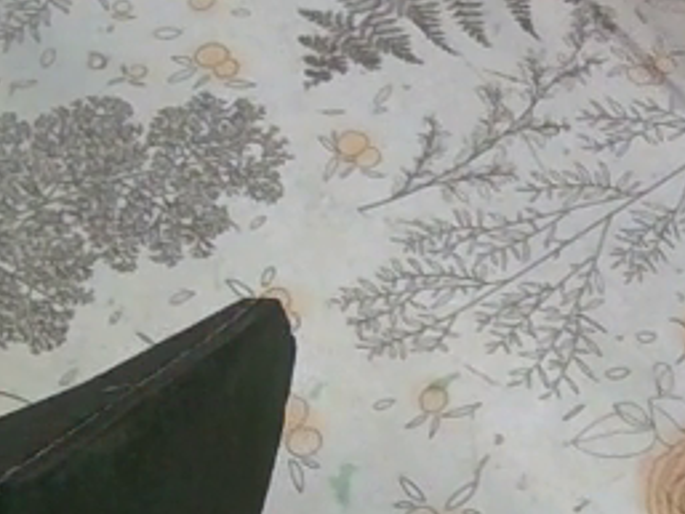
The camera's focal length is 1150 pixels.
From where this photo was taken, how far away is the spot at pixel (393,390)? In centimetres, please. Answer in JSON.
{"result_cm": 35.9}

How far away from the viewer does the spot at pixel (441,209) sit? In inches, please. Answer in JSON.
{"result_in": 15.1}

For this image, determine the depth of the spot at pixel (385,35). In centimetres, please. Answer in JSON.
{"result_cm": 41.5}

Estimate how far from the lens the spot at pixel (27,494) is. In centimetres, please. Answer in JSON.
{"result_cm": 9.5}

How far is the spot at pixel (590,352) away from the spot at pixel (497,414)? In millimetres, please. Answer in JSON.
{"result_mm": 35}

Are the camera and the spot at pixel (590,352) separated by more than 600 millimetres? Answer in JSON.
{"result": false}

